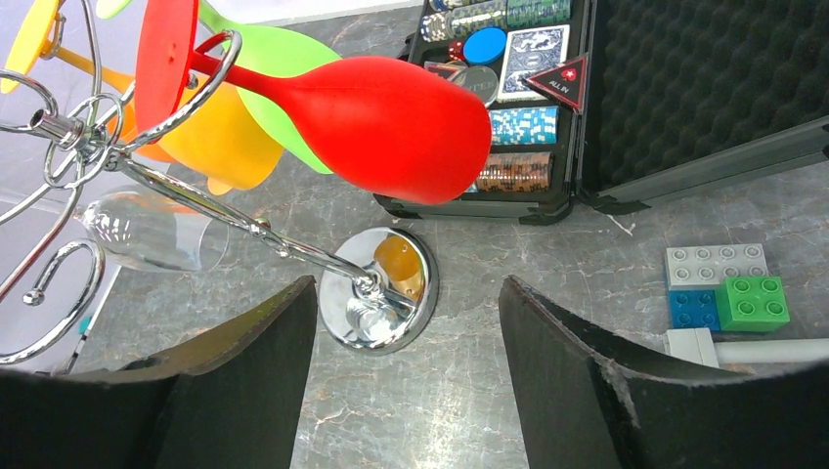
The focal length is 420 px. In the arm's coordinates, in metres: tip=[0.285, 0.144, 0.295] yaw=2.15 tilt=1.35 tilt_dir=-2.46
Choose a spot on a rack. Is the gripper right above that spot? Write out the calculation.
Rack: at (375, 305)
Spot straight below the gripper: (537, 374)
Offset right in the picture ≈ -0.158 m
Offset up in the picture ≈ 0.077 m
Picture right, in the arm's axes = (cos(yaw), sin(yaw)) = (cos(2.15), sin(2.15)) = (-0.547, 0.837)
Picture up, in the arm's axes = (-sin(yaw), cos(yaw)) = (-0.837, -0.547)
Move = offset right · picture right + offset up · picture up = -0.158 · (-0.547, 0.837) + 0.077 · (-0.837, -0.547) = (0.022, -0.174) m
Goal = tip + move = (0.285, 0.144) + (0.022, -0.174) = (0.307, -0.030) m
Length of the move = √(0.022² + (-0.174)²) = 0.175 m
Lined up (within 0.02 m)? 0.175 ≥ 0.02, so no
